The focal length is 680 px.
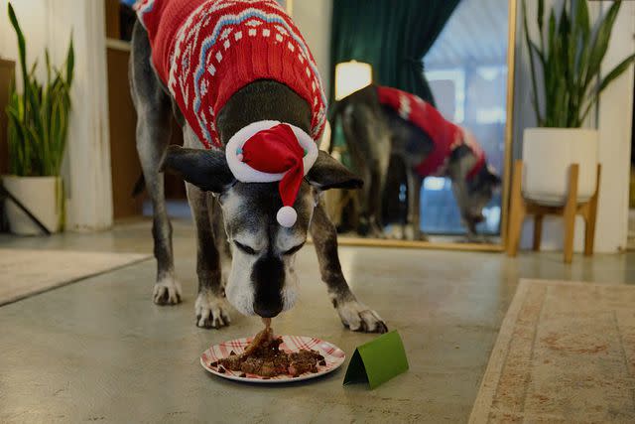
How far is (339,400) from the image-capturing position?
1.49 meters

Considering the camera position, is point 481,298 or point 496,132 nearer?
point 481,298

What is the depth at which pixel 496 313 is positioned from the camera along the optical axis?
2.29 metres

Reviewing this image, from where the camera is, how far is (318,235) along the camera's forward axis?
210cm

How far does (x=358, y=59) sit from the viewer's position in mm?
3898

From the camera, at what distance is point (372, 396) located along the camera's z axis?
1.51 metres

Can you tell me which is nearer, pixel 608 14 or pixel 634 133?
pixel 608 14

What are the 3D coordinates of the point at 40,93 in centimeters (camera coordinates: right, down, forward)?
(-178, -76, 438)

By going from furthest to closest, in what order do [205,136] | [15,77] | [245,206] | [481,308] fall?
[15,77]
[481,308]
[205,136]
[245,206]

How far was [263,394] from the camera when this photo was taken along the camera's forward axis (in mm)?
1518

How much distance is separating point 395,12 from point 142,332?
8.15 feet

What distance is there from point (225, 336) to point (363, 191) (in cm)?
205

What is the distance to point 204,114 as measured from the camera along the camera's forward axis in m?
1.84

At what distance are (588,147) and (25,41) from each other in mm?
3449

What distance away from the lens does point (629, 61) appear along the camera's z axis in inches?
136

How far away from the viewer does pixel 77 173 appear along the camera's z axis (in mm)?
4500

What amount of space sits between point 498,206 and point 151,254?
1.88 m

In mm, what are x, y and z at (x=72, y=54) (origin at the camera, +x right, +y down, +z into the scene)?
(-1526, -984, 4266)

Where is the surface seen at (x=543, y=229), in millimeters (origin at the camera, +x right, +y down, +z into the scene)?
(1256, 99, 3805)

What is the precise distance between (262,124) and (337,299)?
773 mm

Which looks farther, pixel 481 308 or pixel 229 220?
pixel 481 308

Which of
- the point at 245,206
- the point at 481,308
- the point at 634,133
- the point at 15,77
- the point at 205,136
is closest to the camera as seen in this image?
the point at 245,206

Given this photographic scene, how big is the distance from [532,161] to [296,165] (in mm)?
2339
